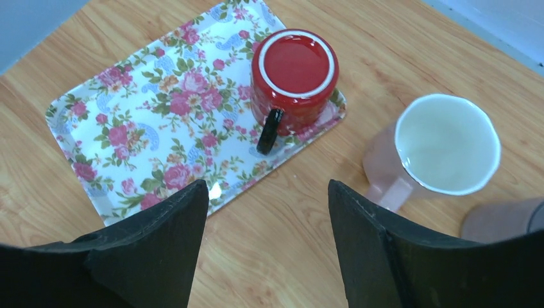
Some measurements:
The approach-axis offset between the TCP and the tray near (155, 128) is 0.146 m.
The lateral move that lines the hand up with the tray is 0.128 m left.
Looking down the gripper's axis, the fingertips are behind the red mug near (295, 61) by 0.145 m.
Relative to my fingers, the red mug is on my right.
